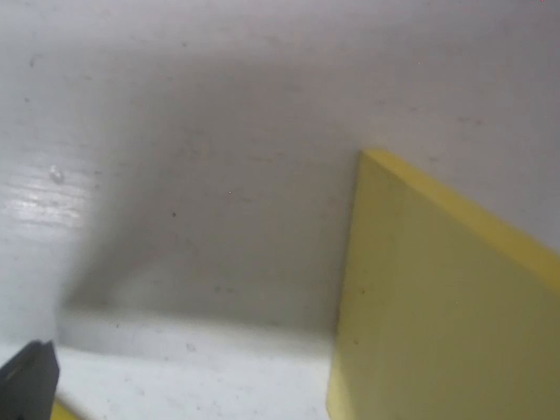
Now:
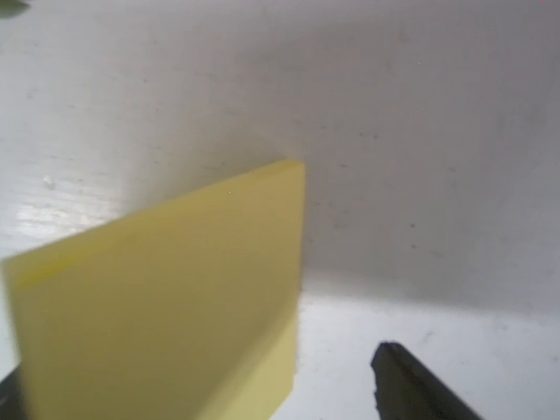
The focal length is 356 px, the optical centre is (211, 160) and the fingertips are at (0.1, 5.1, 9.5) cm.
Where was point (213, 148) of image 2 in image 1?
[268, 133]
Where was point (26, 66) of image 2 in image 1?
[27, 20]
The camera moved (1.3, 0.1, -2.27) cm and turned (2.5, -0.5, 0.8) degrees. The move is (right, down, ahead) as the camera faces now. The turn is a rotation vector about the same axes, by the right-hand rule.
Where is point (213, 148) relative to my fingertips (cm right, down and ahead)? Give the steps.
In image 1: (268, 133)
Lens distortion: small
With the camera's turn undone = (268, 133) rotated by (-2.5, 0.5, -0.8) degrees = (271, 148)
Disparity in x = 271 - 213 = 58 px
Pixels from centre = 271 - 211 = 60 px
Depth = (focal length * move right - pixels from centre * move ahead) / disparity = (356 * 1.3 - 60 * (-2.27)) / 58 = (462.8 - (-136.2)) / 58 = 599 / 58 = 10.3 cm
Right of the camera = (x - centre x) * depth / focal length = (213 - 211) * 10.3 / 356 = 0.1 cm
Down from the camera = (y - centre y) * depth / focal length = (148 - 160) * 10.3 / 356 = -0.3 cm
From the fingertips = (right, down, depth) - fingertips = (0.1, -0.3, 10.3) - (0.1, 5.1, 9.5) = (0.0, -5.4, 0.8) cm
Would the fingertips close on that exact spot? no
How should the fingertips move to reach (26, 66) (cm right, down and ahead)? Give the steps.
In image 1: (27, 20)
Lens distortion: small
With the camera's turn undone = (27, 20) rotated by (-2.5, 0.5, -0.8) degrees = (32, 41)
Disparity in y = 41 - 66 = -25 px
Pixels from centre = 41 - 160 = -119 px
Depth = (focal length * move down - pixels from centre * move ahead) / disparity = (356 * 0.1 - (-119) * (-2.27)) / (-25) = (35.6 - 270.13) / (-25) = -234.53 / (-25) = 9.4 cm
Right of the camera ~ -4.9 cm
Down from the camera ~ -2.3 cm
From the fingertips = (right, down, depth) - fingertips = (-4.9, -2.3, 9.4) - (0.1, 5.1, 9.5) = (-5.0, -7.4, -0.1) cm
Would the fingertips close on that exact spot? no
